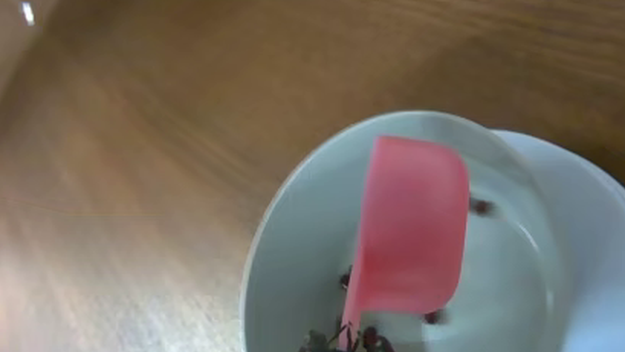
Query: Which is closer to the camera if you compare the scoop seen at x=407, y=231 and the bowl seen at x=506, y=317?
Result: scoop
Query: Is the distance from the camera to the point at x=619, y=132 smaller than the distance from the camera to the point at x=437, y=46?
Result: Yes
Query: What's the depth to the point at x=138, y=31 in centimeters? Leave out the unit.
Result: 56.9
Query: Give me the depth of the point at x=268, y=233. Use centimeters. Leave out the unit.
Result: 19.9
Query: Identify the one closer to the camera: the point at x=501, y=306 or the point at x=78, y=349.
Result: point at x=501, y=306
